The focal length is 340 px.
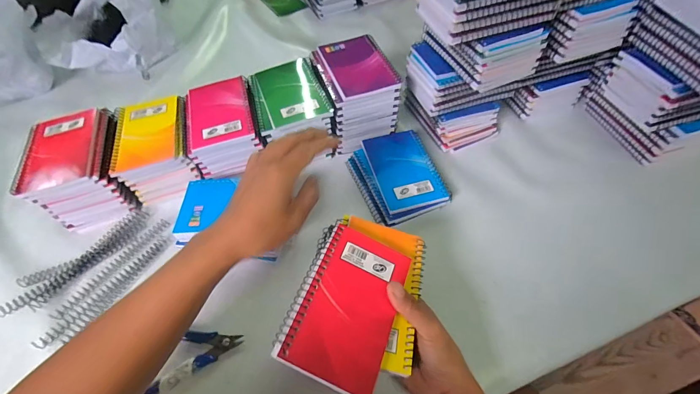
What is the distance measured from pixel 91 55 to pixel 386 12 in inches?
23.30

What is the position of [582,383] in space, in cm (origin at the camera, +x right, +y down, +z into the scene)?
(56.1, 44.9, 81.3)

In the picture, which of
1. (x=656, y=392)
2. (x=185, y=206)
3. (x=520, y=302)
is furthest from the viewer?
(x=656, y=392)

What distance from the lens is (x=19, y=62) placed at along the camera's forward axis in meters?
0.59

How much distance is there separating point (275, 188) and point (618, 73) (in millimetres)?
475

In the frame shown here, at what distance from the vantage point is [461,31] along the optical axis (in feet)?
1.15

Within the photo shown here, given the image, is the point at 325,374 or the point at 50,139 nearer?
the point at 325,374

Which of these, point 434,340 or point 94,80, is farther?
point 94,80

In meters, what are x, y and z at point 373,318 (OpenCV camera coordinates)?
(0.020, 0.104, 0.289)

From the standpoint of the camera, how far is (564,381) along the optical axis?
802mm

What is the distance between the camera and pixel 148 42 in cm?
63.6

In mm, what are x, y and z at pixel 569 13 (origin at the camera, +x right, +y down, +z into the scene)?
(255, -213, 390)

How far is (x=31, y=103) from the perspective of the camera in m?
0.63

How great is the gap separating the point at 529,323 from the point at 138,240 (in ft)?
1.61

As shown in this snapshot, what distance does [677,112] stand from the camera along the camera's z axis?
0.40 m

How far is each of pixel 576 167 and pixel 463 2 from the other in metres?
0.29

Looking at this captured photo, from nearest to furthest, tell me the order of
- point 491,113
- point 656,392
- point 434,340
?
point 434,340
point 491,113
point 656,392

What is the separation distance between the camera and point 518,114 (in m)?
0.53

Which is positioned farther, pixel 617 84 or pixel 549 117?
pixel 549 117

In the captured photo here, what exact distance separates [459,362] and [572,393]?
742 mm

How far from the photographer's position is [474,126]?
49.6cm

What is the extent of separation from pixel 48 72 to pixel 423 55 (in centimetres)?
69.5

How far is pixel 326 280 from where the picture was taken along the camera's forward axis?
11.53 inches
